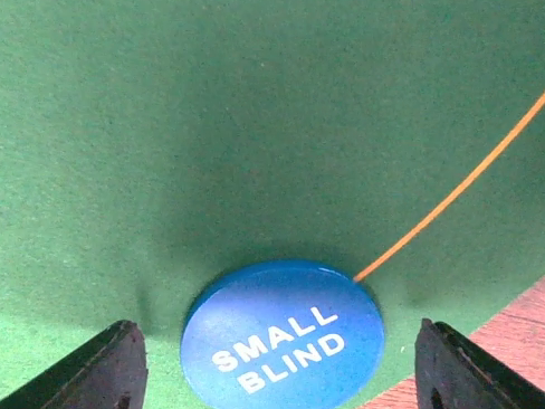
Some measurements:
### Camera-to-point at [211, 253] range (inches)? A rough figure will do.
4 in

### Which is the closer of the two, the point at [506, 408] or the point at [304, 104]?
the point at [506, 408]

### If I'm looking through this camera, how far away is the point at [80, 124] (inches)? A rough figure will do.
3 in

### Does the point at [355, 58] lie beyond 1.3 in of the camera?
yes

